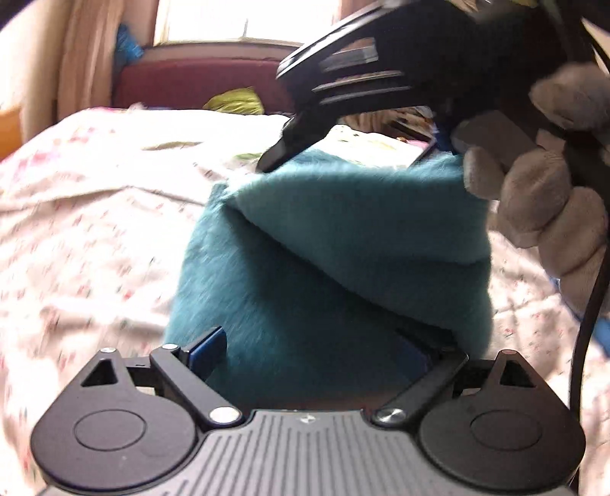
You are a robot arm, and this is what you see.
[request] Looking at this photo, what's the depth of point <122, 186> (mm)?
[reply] It's 305 millimeters away.
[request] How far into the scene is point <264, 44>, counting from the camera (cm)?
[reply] Roughly 162.3 centimeters from the viewpoint.
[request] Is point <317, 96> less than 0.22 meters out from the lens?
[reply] Yes.
